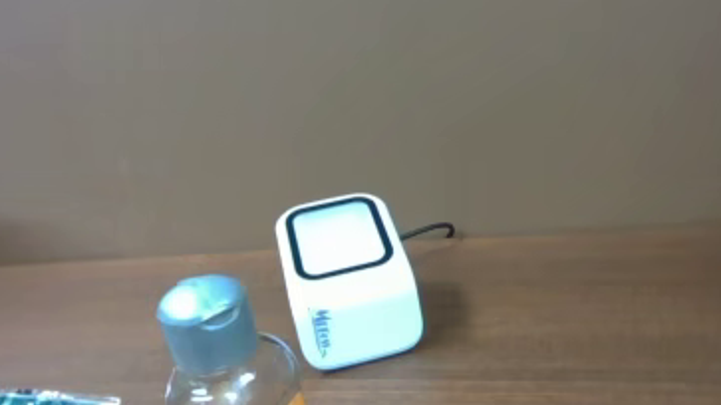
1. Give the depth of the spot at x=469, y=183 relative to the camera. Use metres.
Around 0.618 metres.
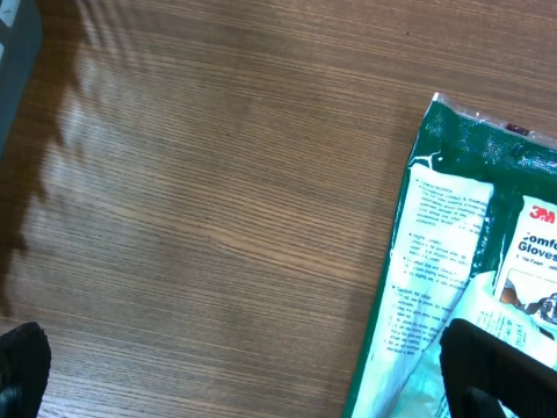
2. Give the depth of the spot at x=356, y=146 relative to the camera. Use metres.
Around 0.252 metres.
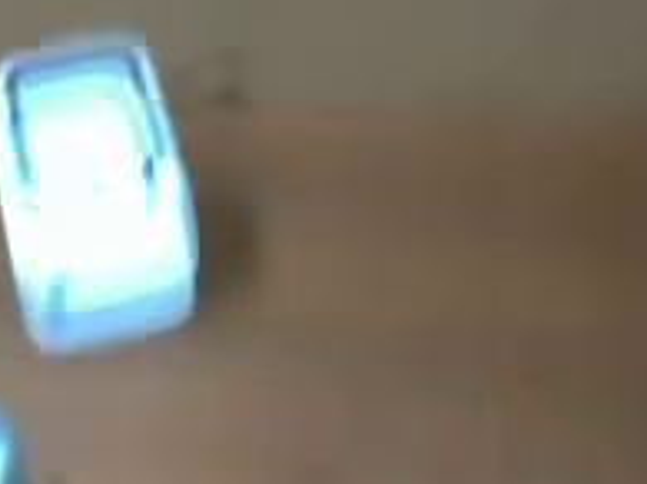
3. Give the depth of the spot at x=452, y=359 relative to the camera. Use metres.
Around 0.557 metres.
